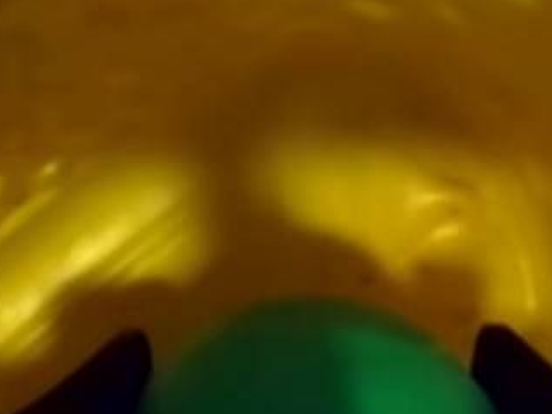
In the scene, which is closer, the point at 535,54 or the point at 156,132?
the point at 535,54

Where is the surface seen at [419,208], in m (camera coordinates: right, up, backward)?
(0.038, 0.000, -0.174)

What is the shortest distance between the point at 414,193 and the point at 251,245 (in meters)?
0.044

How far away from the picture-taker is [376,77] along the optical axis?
0.156m

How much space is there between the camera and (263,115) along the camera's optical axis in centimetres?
16.4

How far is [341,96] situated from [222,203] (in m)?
0.041

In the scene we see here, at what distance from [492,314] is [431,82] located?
68 mm

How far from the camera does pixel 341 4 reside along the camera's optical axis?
0.139m

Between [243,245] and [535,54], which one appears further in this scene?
[243,245]

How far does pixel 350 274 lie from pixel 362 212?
17mm

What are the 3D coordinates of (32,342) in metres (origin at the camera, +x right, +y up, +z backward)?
(-0.065, -0.035, -0.167)

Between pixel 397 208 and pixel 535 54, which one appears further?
pixel 397 208

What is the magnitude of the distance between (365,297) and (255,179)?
43mm

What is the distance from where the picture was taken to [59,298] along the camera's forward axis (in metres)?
0.167

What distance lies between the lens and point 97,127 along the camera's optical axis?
0.160 meters

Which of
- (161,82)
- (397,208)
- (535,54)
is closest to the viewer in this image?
(535,54)

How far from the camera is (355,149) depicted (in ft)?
0.555

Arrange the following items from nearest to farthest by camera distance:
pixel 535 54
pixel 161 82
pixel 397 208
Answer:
pixel 535 54, pixel 161 82, pixel 397 208

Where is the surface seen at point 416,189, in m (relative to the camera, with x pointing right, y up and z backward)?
(0.036, 0.004, -0.173)

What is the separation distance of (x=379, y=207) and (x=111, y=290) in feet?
0.239

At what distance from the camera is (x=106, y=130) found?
6.32 inches

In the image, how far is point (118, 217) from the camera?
0.552 feet

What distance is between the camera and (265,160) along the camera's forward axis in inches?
6.66
